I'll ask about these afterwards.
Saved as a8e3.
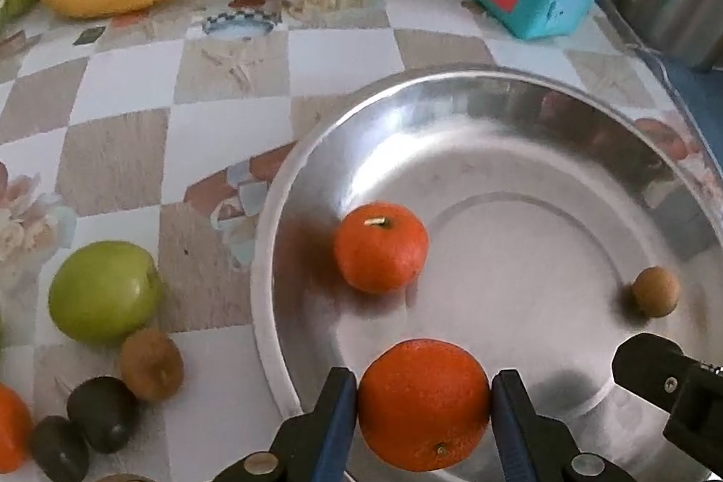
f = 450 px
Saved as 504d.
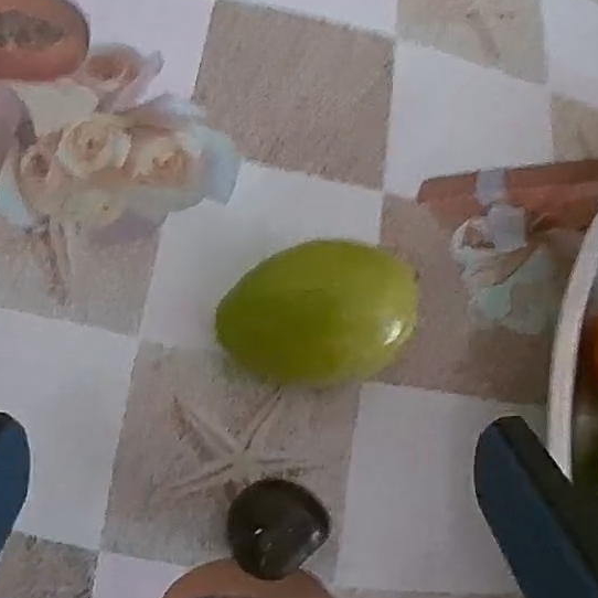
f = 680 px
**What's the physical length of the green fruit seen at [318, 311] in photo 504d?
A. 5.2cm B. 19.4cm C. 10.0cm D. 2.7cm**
A

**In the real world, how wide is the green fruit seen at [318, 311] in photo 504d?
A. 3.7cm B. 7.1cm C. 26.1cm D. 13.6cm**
A

